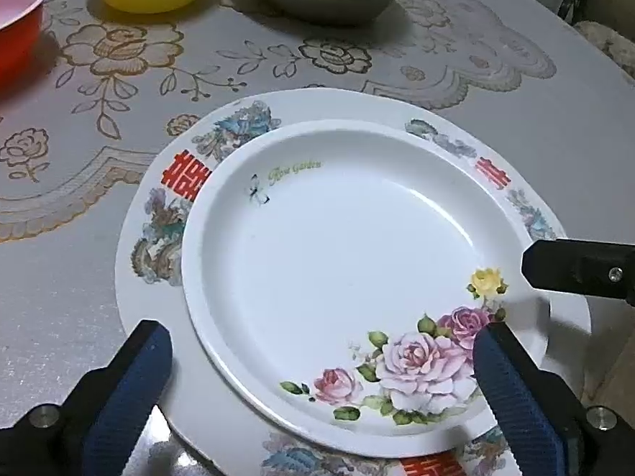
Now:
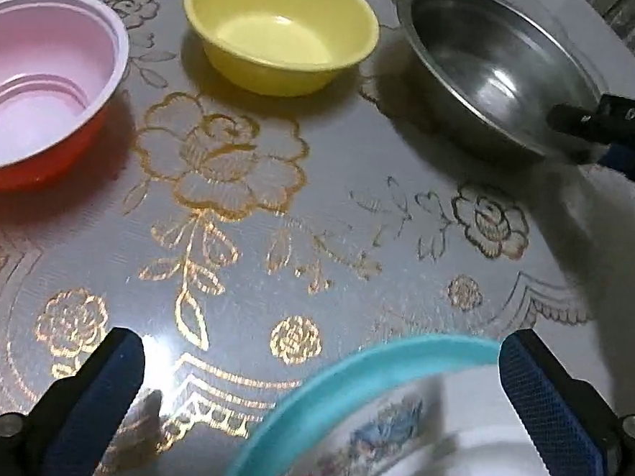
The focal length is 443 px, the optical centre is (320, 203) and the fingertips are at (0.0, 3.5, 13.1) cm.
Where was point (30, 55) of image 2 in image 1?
out of view
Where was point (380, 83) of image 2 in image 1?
out of view
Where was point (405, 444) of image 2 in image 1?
[263, 137]
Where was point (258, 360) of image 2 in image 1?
[157, 138]
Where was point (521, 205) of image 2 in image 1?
[362, 46]
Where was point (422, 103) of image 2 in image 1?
[269, 3]
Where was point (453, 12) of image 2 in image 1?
out of view
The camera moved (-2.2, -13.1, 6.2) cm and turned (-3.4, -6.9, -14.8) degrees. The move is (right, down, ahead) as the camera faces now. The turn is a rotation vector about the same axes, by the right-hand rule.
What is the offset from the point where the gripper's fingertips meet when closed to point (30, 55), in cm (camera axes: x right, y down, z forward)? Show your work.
In image 1: out of view, so can't triangulate
Estimated depth ≈ 19.4 cm
Right of the camera ≈ -15.9 cm
Down from the camera ≈ -8.1 cm
Offset = (right, down, depth) - fingertips = (-15.9, -8.1, 19.4) - (0.0, 3.5, 13.1) = (-15.9, -11.6, 6.3) cm
Between the fingers? no
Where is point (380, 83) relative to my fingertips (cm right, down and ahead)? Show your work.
In image 1: out of view, so can't triangulate
Estimated depth ≈ 28.7 cm
Right of the camera ≈ 4.0 cm
Down from the camera ≈ -8.0 cm
Offset = (right, down, depth) - fingertips = (4.0, -8.0, 28.7) - (0.0, 3.5, 13.1) = (4.0, -11.5, 15.6) cm
Between the fingers? no
